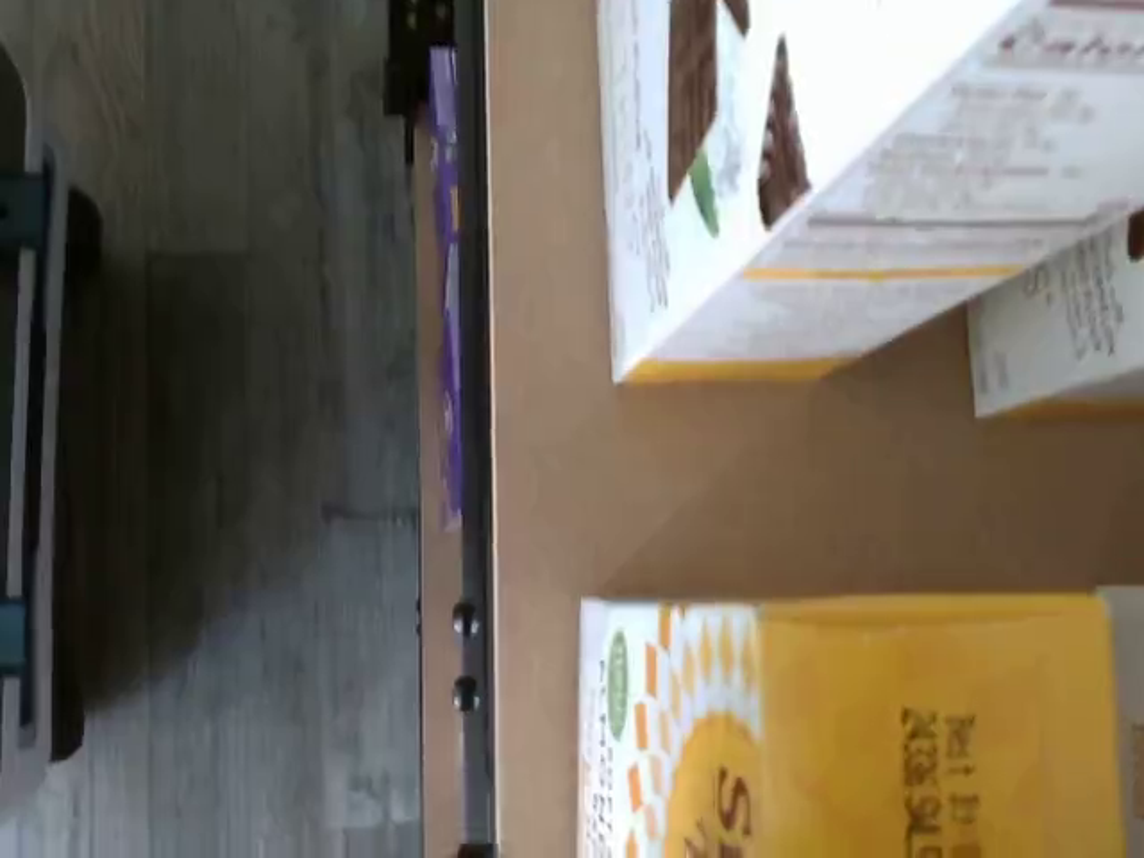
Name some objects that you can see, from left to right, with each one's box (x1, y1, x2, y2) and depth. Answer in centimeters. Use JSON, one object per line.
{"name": "yellow cardboard box", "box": [579, 590, 1144, 858], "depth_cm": 12.0}
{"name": "white cardboard box", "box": [599, 0, 1144, 381], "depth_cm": 14.2}
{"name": "white cardboard box", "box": [969, 214, 1144, 416], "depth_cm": 23.8}

